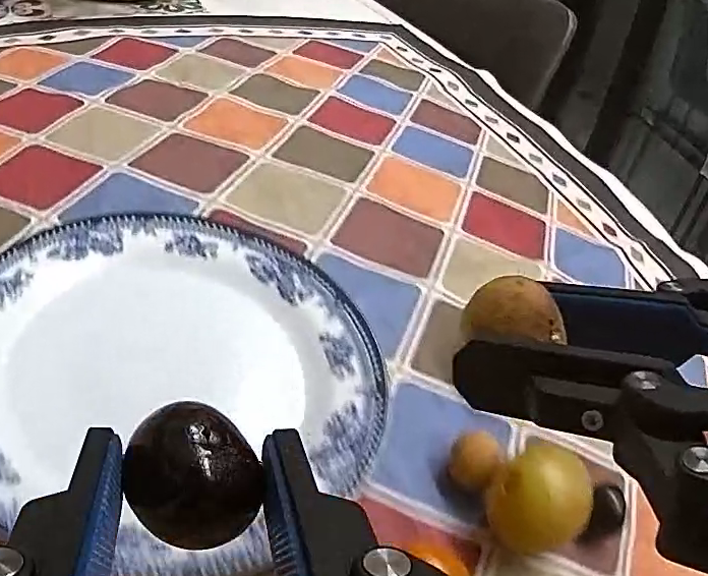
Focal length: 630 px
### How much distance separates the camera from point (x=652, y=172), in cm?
Point (x=652, y=172) has a depth from the camera of 146.7 centimetres.

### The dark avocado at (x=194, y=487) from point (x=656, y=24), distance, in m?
Straight-line distance, the dark avocado at (x=194, y=487) to point (x=656, y=24): 1.597 metres.

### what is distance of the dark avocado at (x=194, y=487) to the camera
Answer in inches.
The distance from the camera to the dark avocado at (x=194, y=487) is 4.3 inches.

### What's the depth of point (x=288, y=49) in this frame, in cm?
Point (x=288, y=49) sits 65.4 centimetres from the camera.

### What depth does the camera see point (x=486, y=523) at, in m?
From the lens, point (x=486, y=523) is about 0.273 metres away.

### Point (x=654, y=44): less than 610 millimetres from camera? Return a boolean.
false

